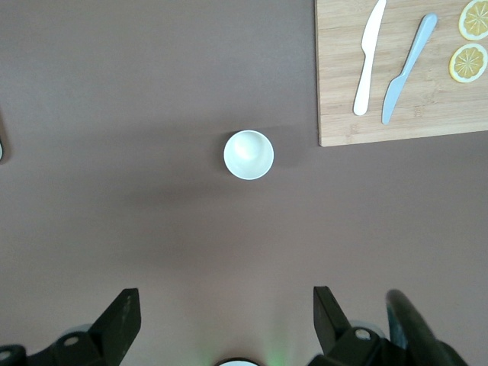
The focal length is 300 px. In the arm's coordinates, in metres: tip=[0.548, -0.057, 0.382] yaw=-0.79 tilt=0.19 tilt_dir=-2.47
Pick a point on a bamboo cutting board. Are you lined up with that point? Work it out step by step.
Bamboo cutting board: at (335, 114)
Spot straight below the gripper: (241, 156)
Offset right in the image ≈ 0.160 m
Offset up in the image ≈ 0.068 m
Image right, in the arm's axes = (cos(yaw), sin(yaw)) = (cos(-0.79), sin(-0.79)) = (0.704, -0.710)
Image up, in the arm's axes = (-sin(yaw), cos(yaw)) = (0.710, 0.704)
Move = offset right * image right + offset up * image up = 0.160 * (0.704, -0.710) + 0.068 * (0.710, 0.704) = (0.161, -0.066) m
Target = tip + move = (0.548, -0.057) + (0.161, -0.066) = (0.709, -0.123) m
Distance to move = sqrt(0.161^2 + (-0.066)^2) = 0.174 m
Lined up (within 0.02 m)? 0.174 >= 0.02, so no
